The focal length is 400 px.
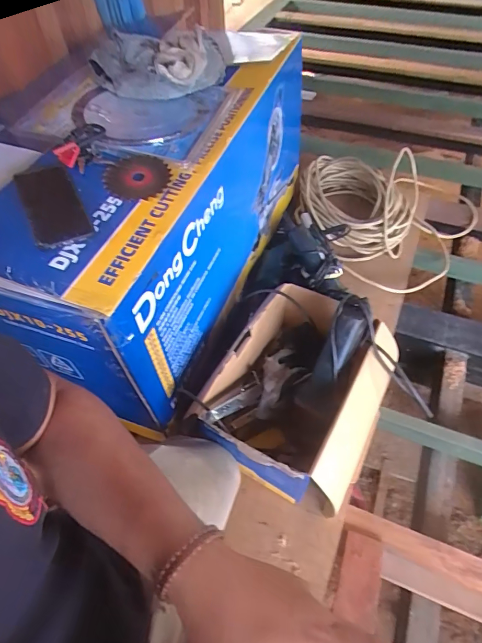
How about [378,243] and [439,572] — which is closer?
[439,572]

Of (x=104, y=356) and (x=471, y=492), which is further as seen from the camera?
(x=471, y=492)

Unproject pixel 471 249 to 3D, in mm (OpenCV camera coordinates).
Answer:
(714, -225, 1242)

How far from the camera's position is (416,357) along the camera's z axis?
1079mm

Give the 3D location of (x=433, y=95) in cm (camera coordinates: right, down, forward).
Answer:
(87.1, -102.5, 181.6)

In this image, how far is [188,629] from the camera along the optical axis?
0.246m

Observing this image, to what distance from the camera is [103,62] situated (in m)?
0.785

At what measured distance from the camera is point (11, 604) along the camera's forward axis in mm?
212

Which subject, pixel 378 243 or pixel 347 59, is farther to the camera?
pixel 347 59

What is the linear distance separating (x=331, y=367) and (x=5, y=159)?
2.206ft

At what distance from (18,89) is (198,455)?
85.7 centimetres

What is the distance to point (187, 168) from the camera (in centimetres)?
63.6

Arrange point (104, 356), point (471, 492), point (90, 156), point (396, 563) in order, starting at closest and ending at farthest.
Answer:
point (104, 356), point (90, 156), point (396, 563), point (471, 492)

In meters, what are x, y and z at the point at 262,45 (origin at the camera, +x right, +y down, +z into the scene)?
(0.054, -0.702, 1.020)

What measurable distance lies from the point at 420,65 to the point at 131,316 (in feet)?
6.492

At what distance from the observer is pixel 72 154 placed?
621 mm

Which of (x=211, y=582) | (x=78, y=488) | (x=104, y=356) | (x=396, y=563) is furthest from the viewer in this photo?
(x=396, y=563)

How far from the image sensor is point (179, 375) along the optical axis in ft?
2.426

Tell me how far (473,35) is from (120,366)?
2.379m

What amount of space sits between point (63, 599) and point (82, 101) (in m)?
0.797

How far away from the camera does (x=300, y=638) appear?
0.243 metres

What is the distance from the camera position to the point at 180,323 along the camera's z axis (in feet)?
2.260

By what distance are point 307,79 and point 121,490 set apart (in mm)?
2196
